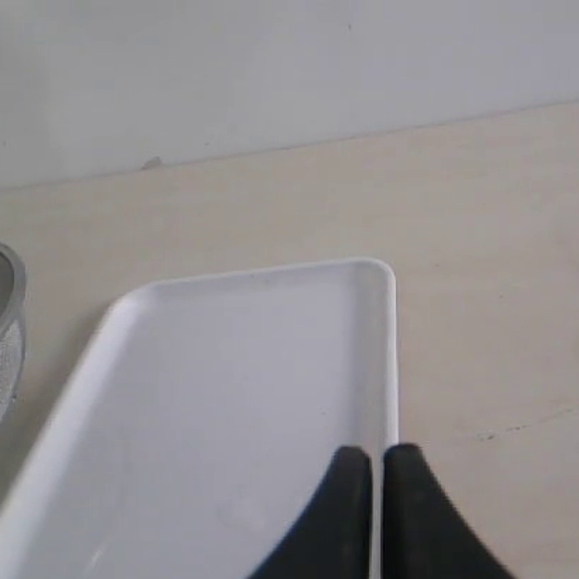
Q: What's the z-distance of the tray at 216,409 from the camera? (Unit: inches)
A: It's about 15.8 inches away.
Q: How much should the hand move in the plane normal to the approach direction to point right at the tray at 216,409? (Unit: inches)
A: Aligning the claw with the tray at 216,409 in gripper coordinates takes 3.6 inches to the left and 4.8 inches down.
